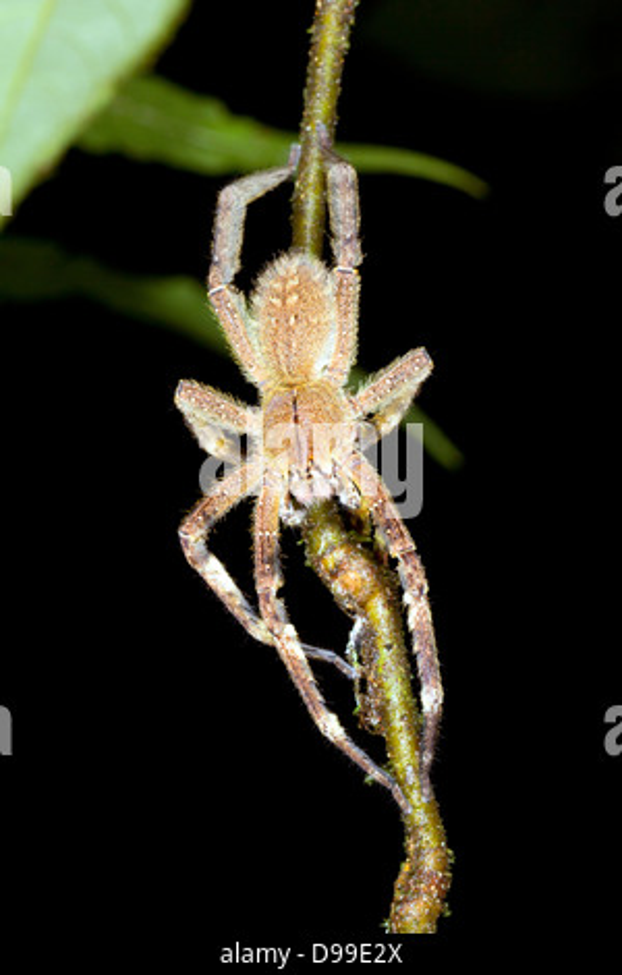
The spider at pixel (301, 434) — real length?
Answer:
around 0.079 m
